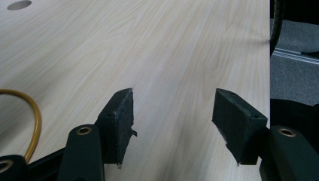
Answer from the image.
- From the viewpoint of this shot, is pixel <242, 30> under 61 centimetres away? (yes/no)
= Yes
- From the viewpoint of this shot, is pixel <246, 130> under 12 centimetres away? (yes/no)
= Yes
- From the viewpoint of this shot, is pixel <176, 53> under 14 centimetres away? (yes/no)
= No
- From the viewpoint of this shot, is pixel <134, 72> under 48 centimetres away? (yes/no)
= Yes
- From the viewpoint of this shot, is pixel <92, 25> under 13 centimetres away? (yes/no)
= No
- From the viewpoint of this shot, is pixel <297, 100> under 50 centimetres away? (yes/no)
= No
